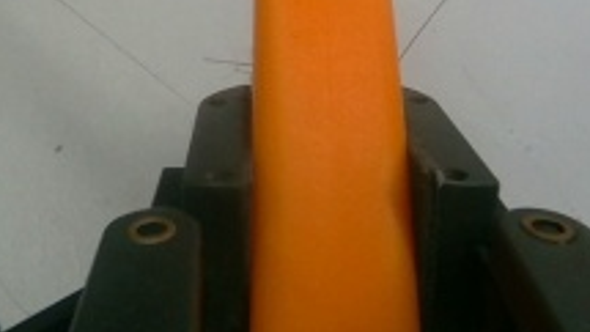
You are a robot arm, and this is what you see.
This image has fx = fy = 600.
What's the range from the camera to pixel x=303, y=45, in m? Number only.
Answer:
0.092
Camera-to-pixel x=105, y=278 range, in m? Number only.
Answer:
0.063
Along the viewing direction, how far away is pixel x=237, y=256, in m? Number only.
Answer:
0.079
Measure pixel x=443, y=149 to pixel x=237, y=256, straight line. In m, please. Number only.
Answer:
0.032
